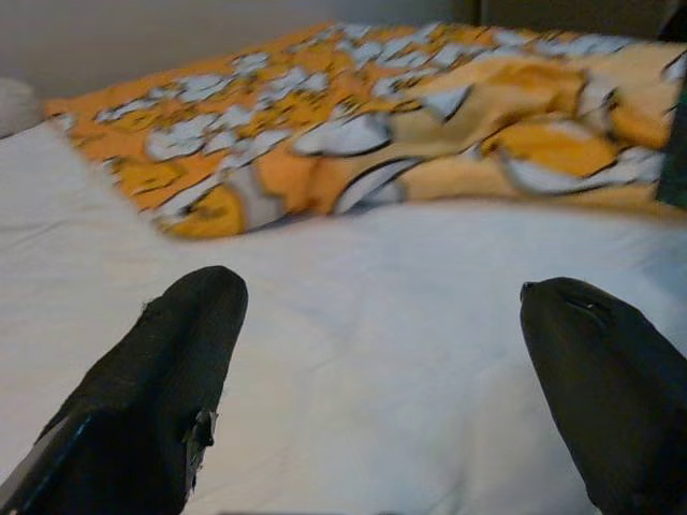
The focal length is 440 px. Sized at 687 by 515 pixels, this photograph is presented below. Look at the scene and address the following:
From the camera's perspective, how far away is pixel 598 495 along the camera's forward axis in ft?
0.243

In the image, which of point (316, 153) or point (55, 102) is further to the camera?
point (55, 102)

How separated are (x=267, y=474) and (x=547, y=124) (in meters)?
0.465

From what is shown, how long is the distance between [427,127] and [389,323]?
241mm

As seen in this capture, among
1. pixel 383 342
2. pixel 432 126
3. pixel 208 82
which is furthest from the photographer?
pixel 208 82

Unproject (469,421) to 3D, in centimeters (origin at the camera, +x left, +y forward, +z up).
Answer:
(-8.2, 29.6, -11.2)

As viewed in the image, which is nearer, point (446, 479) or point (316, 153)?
point (446, 479)

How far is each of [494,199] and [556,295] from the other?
0.387 meters

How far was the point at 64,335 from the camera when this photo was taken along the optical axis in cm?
40.5

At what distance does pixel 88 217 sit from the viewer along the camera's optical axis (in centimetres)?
58.1

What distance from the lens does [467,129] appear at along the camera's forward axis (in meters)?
0.509

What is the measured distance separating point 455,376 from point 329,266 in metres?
0.162

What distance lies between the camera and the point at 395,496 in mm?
268

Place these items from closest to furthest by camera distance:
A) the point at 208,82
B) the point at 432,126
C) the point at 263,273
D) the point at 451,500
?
the point at 451,500 → the point at 263,273 → the point at 432,126 → the point at 208,82

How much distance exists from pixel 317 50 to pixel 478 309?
903mm

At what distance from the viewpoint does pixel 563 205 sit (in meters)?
0.428

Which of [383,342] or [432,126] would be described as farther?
[432,126]

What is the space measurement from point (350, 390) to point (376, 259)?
0.141 m

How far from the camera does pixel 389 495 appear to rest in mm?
268

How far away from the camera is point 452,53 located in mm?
869

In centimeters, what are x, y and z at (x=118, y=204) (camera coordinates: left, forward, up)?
(31.5, 59.3, 7.2)

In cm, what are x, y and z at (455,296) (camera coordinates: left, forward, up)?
(-8.9, 36.8, -3.3)

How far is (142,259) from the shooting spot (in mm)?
482
